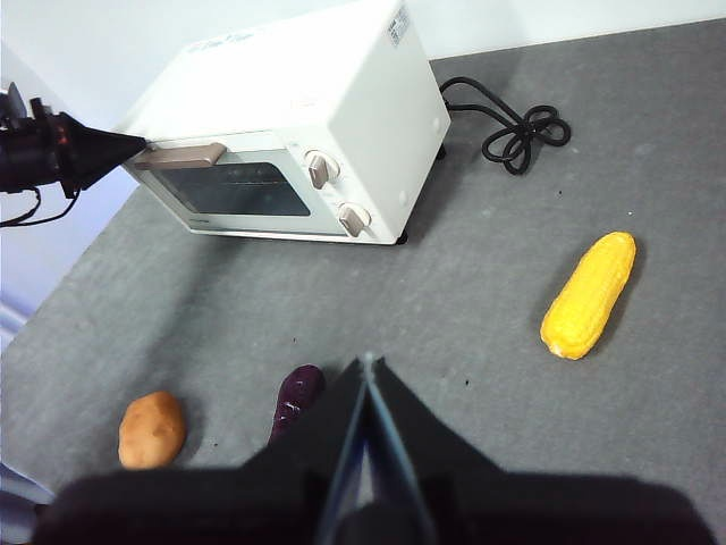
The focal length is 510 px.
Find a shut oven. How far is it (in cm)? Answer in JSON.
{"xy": [288, 125], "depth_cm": 46.4}
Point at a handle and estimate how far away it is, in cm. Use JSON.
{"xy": [182, 156], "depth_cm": 55.4}
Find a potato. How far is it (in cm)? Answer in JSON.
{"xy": [153, 432], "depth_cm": 52.5}
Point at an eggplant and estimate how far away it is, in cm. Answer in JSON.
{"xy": [298, 399], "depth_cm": 48.7}
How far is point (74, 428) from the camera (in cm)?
65.2
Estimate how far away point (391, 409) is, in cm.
9.9
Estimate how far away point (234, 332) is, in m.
0.638
